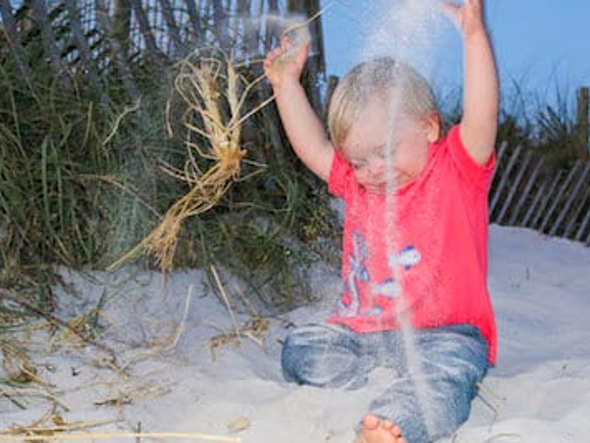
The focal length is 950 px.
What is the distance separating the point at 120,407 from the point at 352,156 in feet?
2.86

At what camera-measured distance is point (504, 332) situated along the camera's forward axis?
331cm

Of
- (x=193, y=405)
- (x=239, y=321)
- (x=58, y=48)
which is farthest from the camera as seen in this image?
(x=58, y=48)

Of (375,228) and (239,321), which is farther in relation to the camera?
(239,321)

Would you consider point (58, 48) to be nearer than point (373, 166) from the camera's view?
No

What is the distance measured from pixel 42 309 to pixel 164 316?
0.42m

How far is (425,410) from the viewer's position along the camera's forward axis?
2147 mm

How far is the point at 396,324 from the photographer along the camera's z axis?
8.53 ft

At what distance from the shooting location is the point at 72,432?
223cm

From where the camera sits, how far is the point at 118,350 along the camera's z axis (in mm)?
2911

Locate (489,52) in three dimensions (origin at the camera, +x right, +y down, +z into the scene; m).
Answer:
(0.46, -0.40, 2.25)

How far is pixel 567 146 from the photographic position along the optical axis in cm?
739

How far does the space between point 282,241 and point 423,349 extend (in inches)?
50.1

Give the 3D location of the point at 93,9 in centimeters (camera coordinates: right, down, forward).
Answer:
(-83, -88, 400)

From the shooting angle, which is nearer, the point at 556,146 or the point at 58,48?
the point at 58,48

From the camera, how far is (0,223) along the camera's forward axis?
317 cm

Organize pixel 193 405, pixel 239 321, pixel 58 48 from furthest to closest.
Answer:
pixel 58 48
pixel 239 321
pixel 193 405

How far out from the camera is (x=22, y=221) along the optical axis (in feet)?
10.5

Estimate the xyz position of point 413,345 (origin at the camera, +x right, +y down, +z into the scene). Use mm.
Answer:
(313, 329, 2505)

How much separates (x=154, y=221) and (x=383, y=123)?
120 centimetres

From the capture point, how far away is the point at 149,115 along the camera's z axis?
3640 millimetres

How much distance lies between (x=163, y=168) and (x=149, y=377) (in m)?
0.92

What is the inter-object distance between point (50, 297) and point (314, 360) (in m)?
1.03
